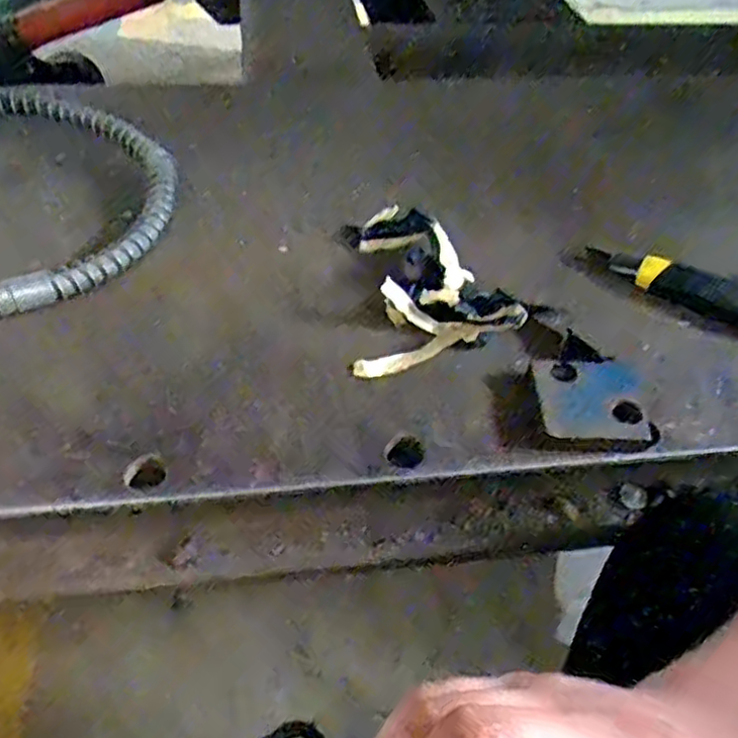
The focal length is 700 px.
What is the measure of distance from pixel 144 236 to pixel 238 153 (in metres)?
0.26

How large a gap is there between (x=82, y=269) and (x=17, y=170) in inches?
6.82

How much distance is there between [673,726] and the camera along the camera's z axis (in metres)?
0.23

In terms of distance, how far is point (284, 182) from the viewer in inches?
26.10

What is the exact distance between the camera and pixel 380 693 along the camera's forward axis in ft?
1.59

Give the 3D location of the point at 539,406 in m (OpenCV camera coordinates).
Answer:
(0.109, 0.024, 0.452)

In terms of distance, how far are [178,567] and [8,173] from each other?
361mm

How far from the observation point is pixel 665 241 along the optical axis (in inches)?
19.91

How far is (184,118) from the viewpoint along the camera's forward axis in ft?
2.55

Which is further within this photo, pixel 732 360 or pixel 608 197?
pixel 732 360

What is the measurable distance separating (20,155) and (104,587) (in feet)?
1.21

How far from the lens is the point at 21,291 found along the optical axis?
0.47 meters

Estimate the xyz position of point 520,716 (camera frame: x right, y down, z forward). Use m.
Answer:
(0.038, 0.087, 0.177)

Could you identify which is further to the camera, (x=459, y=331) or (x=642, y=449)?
(x=459, y=331)

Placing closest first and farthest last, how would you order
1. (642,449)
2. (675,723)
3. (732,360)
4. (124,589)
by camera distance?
(675,723) < (642,449) < (124,589) < (732,360)

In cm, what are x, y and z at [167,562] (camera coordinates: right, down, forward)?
(-13.7, 13.2, 48.0)

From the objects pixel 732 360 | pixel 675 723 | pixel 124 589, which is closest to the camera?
pixel 675 723

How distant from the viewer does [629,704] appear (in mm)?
232

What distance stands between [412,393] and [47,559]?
267mm

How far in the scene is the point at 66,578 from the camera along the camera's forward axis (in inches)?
18.37

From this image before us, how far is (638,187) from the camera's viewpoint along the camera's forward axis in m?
0.44

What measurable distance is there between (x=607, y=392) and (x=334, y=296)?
0.19m

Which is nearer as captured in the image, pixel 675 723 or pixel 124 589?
pixel 675 723
